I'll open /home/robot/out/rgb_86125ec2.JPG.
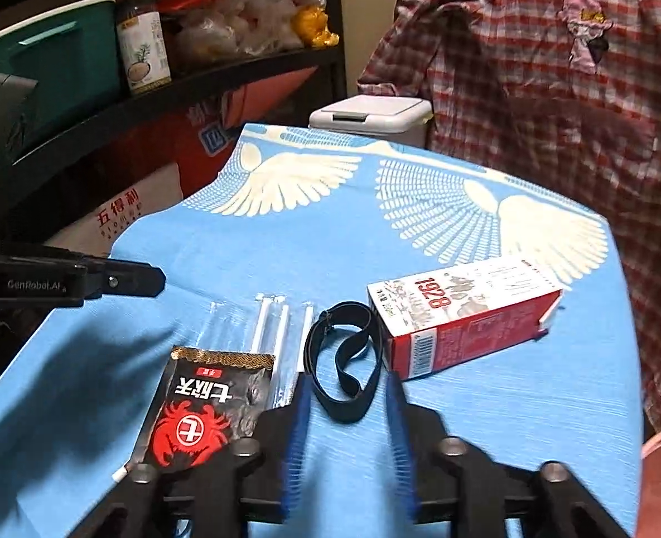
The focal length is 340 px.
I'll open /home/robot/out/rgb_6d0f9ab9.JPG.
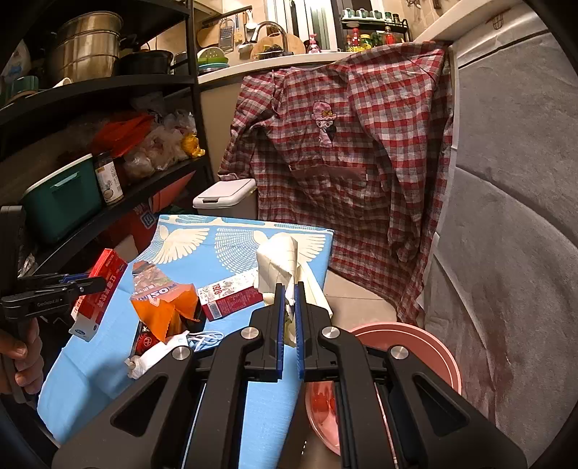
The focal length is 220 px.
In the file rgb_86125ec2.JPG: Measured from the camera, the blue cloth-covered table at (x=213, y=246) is 12 inches away.
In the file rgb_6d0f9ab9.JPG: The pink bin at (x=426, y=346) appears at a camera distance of 12 inches.
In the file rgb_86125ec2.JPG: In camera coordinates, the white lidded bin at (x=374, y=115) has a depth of 22 inches.
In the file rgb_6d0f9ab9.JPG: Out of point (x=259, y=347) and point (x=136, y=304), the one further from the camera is point (x=136, y=304).
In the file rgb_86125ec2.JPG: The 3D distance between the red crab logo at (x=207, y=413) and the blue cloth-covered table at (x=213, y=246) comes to 7 inches.
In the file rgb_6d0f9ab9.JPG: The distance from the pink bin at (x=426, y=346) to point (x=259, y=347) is 15 inches.
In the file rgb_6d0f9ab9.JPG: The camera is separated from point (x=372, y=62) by 16 inches.
